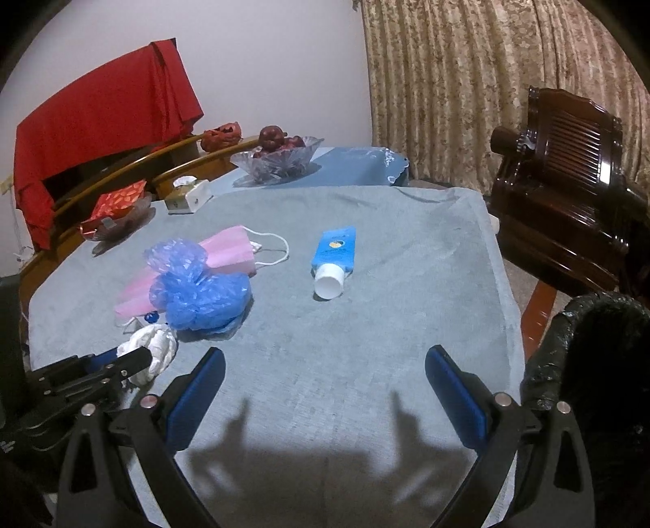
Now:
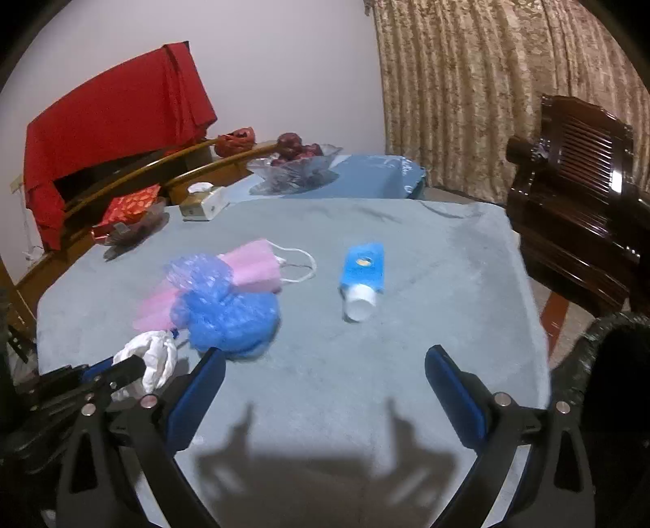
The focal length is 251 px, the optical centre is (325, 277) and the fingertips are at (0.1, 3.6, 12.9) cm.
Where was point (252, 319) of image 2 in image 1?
[224, 297]
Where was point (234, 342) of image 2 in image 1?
[206, 319]
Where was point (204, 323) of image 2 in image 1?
[179, 302]
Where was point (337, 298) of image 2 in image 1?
[308, 279]
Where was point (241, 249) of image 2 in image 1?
[218, 235]
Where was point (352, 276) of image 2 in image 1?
[323, 257]
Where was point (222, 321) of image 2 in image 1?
[195, 299]
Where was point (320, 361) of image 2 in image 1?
[287, 336]
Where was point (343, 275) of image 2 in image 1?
[315, 257]
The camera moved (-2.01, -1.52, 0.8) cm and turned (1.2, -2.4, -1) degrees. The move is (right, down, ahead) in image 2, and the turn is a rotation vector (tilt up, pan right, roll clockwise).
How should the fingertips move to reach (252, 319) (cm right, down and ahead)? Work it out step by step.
Match in image 1: (224, 297)
Lens distortion: small
With the camera's turn undone = (224, 297) rotated by (-1.2, 2.4, 1) degrees = (235, 300)
Disparity in y = 300 − 319 = -19 px
Pixels from centre = 300 − 277 = 23 px
Depth = (focal length × move down − pixels from centre × move ahead) ÷ disparity = (251 × (-1.52) − 23 × 0.8) ÷ (-19) = (-381.52 − 18.4) ÷ (-19) = -399.92 ÷ (-19) = 21.0 cm
Right of the camera ≈ -6.4 cm
Down from the camera ≈ 3.7 cm
Offset = (right, down, depth) − fingertips = (-6.4, 3.7, 21.0) − (0.1, 3.6, 12.9) = (-6.5, 0.1, 8.1) cm
Would closing now pinch that exact spot? no
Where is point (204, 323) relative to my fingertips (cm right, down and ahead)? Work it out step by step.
Match in image 1: (179, 302)
Lens distortion: too large to triangulate
Estimated depth ≈ 19.1 cm
Right of the camera ≈ -10.2 cm
Down from the camera ≈ 3.9 cm
Offset = (right, down, depth) − fingertips = (-10.2, 3.9, 19.1) − (0.1, 3.6, 12.9) = (-10.3, 0.3, 6.2) cm
Would closing now pinch that exact spot? no
